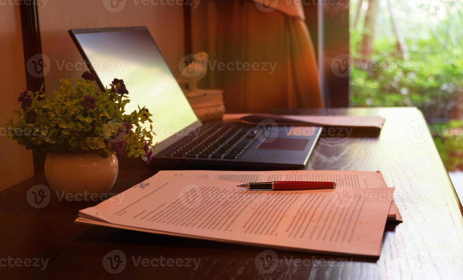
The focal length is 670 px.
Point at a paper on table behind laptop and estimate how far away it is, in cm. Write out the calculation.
Pixel: (253, 214)
Edges: (79, 212), (385, 221)
Size in pixels = sqrt((385 - 79)^2 + (221 - 212)^2) = 306 px
Actual size ≈ 29.1 cm
Depth = focal length * actual size / size in pixels = 670 * 29.1 / 306 = 63.7 cm
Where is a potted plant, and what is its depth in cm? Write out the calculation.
Pixel: (82, 132)
Edges: (8, 121), (154, 145)
Size in pixels = sqrt((154 - 8)^2 + (145 - 121)^2) = 148 px
Actual size ≈ 15.6 cm
Depth = focal length * actual size / size in pixels = 670 * 15.6 / 148 = 70.6 cm
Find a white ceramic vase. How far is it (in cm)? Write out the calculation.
Pixel: (81, 172)
Edges: (45, 171), (117, 174)
Size in pixels = sqrt((117 - 45)^2 + (174 - 171)^2) = 72 px
Actual size ≈ 7.7 cm
Depth = focal length * actual size / size in pixels = 670 * 7.7 / 72 = 71.7 cm
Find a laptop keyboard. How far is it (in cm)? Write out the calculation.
Pixel: (218, 142)
Edges: (166, 155), (259, 133)
Size in pixels = sqrt((259 - 166)^2 + (155 - 133)^2) = 96 px
Actual size ≈ 13.4 cm
Depth = focal length * actual size / size in pixels = 670 * 13.4 / 96 = 93.5 cm
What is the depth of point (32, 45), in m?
0.849
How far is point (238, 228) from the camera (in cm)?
60.6
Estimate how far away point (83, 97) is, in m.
0.701
